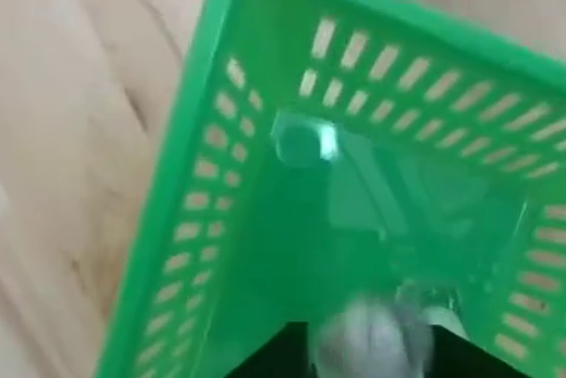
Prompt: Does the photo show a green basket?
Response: yes

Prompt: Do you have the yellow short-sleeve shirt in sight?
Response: no

